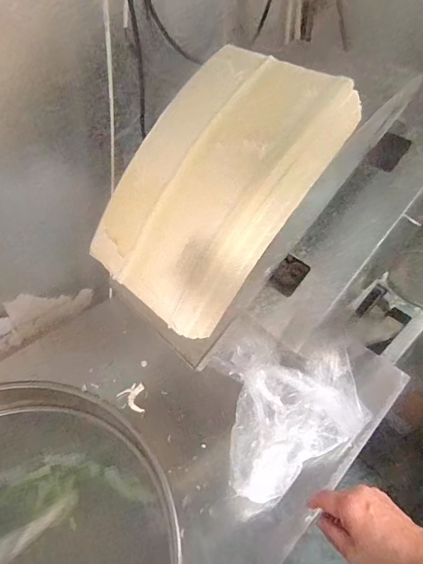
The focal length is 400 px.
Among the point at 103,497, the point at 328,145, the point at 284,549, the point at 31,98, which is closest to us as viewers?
the point at 328,145

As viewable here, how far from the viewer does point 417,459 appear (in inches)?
48.31

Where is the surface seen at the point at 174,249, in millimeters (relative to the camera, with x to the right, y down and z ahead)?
(-40, -36, 429)

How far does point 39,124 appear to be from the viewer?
58.1 cm

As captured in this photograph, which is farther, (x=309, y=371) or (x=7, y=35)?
(x=309, y=371)

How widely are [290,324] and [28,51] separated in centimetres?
49.4

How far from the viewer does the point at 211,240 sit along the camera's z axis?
0.404m

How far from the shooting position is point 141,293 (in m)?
0.459

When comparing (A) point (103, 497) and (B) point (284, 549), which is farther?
(A) point (103, 497)

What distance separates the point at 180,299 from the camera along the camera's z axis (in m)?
0.424

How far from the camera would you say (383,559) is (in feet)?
1.221

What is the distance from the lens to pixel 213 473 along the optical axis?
550 mm

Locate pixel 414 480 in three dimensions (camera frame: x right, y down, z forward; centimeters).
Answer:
(62.5, 61.1, 122.6)

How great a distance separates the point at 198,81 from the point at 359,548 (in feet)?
1.746

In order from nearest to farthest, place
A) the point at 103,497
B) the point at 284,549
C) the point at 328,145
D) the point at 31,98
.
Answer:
the point at 328,145 → the point at 284,549 → the point at 31,98 → the point at 103,497

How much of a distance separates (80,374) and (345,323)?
0.431 meters

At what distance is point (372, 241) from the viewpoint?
1.623 feet

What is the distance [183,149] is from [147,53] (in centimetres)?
27.8

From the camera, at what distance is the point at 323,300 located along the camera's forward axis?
497mm

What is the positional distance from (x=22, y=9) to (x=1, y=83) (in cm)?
9.1

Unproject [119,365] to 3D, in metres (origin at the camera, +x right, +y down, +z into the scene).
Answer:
(-0.157, 0.142, 0.676)

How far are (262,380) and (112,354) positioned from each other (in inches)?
11.33

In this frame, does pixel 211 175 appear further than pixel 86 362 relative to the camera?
No
